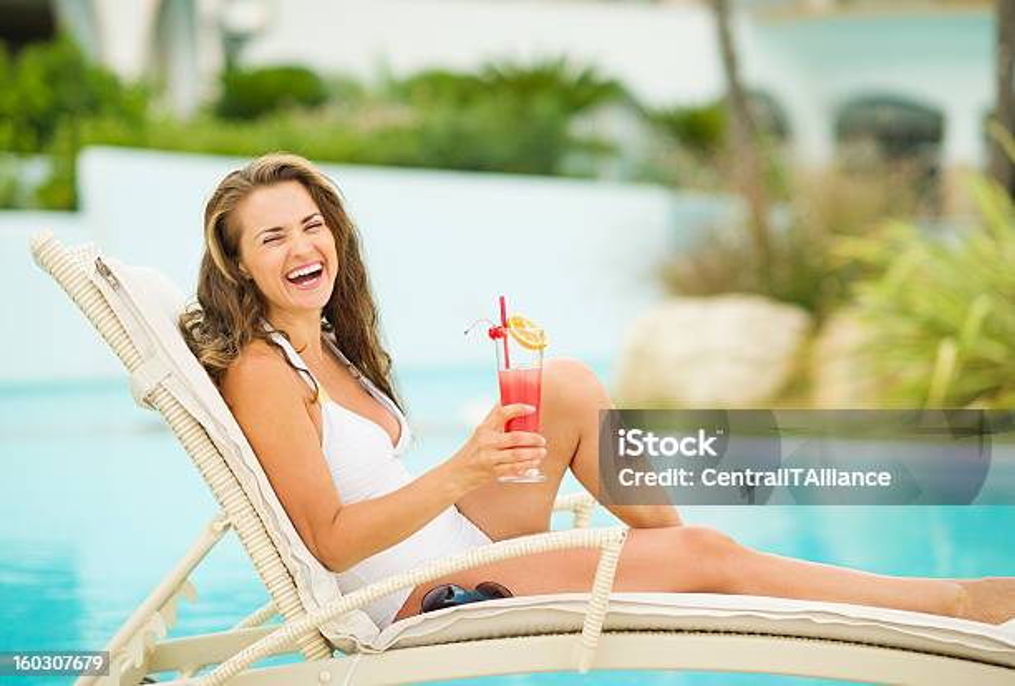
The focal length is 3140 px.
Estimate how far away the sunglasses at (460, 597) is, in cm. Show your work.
Opposite edges: (420, 606), (510, 590)
Real span ≈ 15.6 cm
Span in the image = sqrt((510 - 420)^2 + (606 - 590)^2) = 91 px
Depth = focal length * real span / span in the image = 3140 * 15.6 / 91 = 538.3 cm
